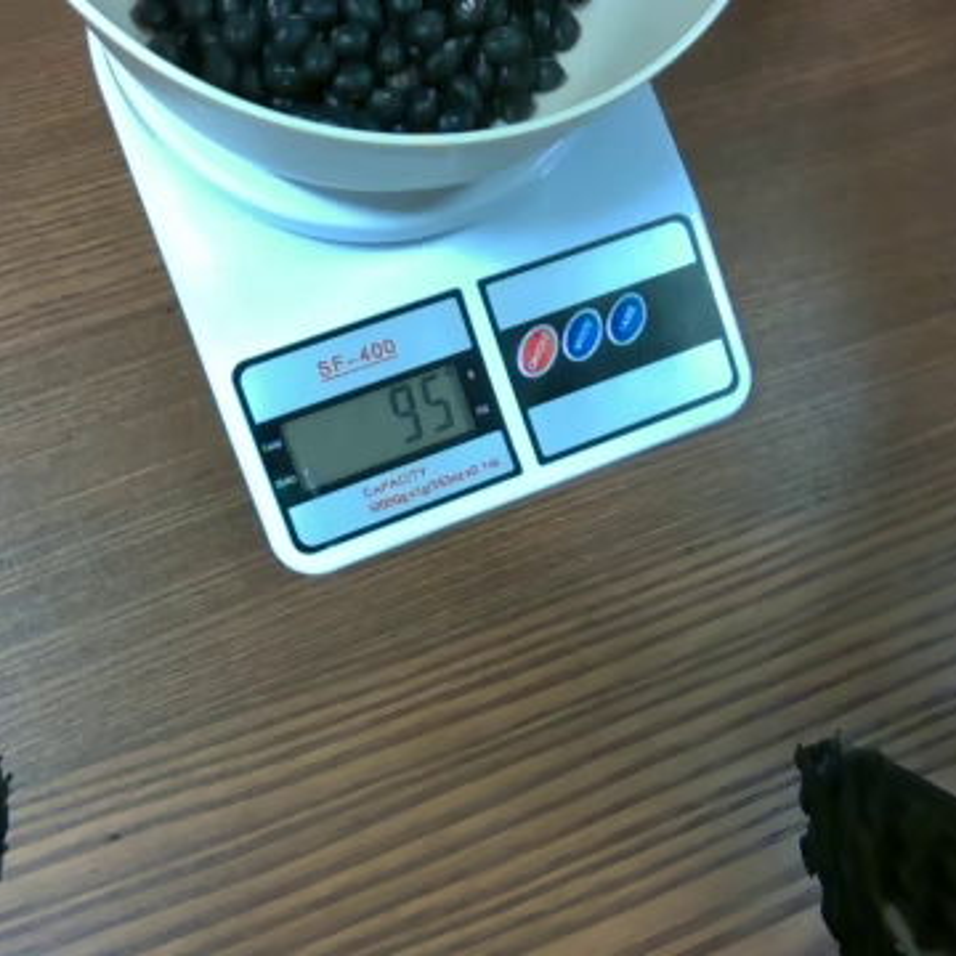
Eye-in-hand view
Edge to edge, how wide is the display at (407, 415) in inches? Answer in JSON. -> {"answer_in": 0.8}
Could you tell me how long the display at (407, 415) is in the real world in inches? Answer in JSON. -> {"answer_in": 2.0}
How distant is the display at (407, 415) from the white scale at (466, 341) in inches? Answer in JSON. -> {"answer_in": 1.1}
